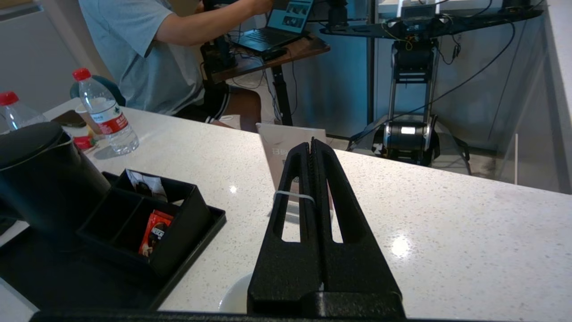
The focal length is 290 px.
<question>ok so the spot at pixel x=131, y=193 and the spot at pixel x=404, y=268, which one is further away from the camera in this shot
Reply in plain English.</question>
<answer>It would be the spot at pixel x=131, y=193.</answer>
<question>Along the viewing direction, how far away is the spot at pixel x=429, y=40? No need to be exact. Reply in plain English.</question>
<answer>The camera is 1.07 m from the spot at pixel x=429, y=40.</answer>
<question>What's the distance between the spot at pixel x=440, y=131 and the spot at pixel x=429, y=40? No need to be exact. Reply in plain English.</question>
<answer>They're about 0.56 m apart.</answer>
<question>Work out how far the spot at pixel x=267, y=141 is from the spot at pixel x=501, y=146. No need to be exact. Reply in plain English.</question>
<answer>Looks like 1.46 m.</answer>
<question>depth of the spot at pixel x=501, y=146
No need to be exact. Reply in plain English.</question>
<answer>The camera is 1.40 m from the spot at pixel x=501, y=146.</answer>
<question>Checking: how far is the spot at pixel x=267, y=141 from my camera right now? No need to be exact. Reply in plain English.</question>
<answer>About 0.41 m from the camera.</answer>
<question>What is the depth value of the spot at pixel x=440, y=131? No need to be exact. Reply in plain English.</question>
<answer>The depth is 1.47 m.</answer>
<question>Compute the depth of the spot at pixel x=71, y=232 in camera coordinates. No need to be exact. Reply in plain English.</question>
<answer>It's 0.47 m away.</answer>
